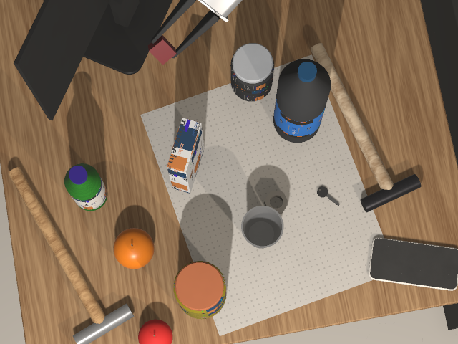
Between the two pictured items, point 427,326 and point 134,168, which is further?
point 427,326

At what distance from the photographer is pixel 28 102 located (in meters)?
2.134

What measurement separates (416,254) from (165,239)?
1.491ft

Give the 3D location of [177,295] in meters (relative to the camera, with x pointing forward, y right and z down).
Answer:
(1.919, -0.087, 0.207)

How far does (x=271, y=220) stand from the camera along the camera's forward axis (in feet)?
6.738

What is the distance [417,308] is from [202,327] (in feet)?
1.266

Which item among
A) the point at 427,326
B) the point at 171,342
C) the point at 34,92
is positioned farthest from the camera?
the point at 427,326

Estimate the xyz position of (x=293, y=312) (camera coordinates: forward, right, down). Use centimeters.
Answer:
(205.2, 11.5, 25.2)

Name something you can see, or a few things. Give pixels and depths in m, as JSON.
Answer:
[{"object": "bottle", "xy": [86, 187], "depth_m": 1.949}]

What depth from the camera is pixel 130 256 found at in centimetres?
201.0

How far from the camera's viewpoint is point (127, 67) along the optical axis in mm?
2137

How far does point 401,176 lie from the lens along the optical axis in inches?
82.77

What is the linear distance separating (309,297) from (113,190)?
0.406 m

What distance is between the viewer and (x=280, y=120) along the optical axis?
2.022 m

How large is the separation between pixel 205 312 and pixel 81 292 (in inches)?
9.68

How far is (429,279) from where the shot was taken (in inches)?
80.89

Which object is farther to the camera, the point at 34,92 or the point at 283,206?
the point at 283,206

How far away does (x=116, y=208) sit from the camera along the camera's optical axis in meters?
2.092
